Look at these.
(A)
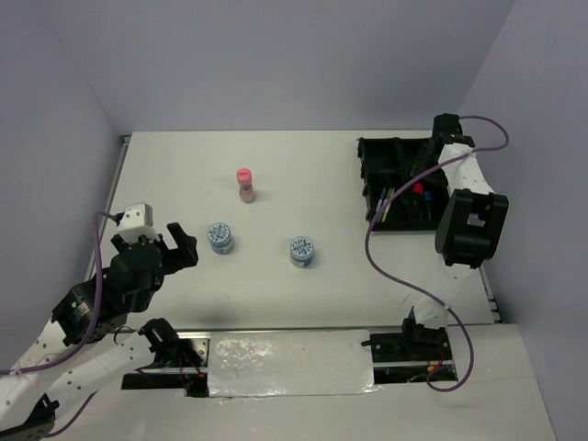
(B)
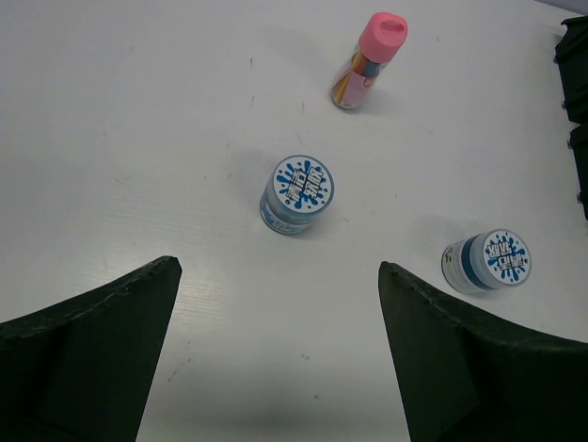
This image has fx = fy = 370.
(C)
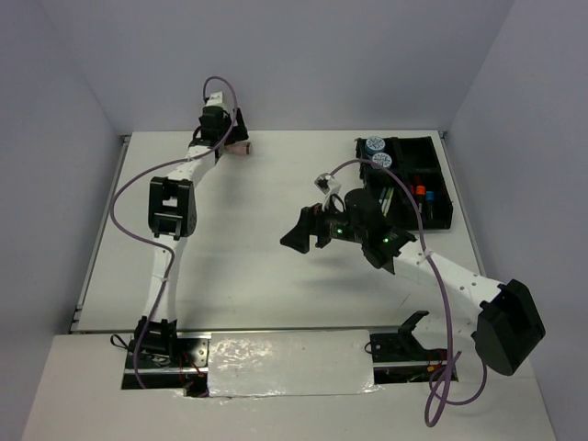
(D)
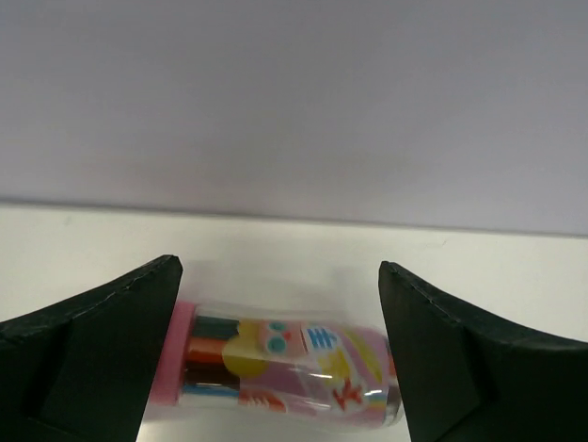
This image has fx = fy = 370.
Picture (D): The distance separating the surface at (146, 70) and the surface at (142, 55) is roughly 0.2 inches.
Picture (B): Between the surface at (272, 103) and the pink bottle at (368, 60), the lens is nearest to the pink bottle at (368, 60).
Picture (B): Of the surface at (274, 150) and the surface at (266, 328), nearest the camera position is the surface at (266, 328).
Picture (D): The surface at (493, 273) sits 9.2 inches from the camera.
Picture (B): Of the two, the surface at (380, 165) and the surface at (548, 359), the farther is the surface at (380, 165).
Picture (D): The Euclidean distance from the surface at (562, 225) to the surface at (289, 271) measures 7.8 inches.
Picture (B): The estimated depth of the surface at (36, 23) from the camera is 16.3 inches.
